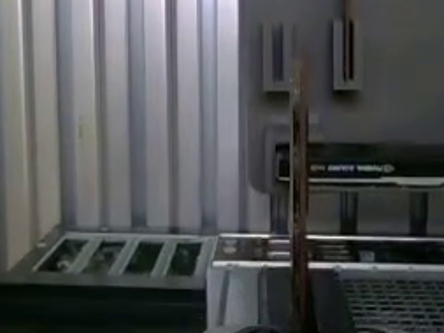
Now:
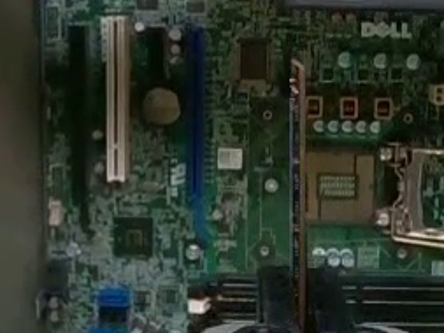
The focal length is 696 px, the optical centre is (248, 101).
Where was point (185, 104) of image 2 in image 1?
out of view
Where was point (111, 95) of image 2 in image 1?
out of view
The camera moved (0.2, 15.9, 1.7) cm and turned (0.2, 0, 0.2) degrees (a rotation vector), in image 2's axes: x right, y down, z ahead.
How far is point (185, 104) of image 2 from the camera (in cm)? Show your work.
In image 1: out of view, so can't triangulate
Estimated depth ≈ 37.0 cm
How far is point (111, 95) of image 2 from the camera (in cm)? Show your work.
In image 1: out of view, so can't triangulate
Estimated depth ≈ 35.9 cm
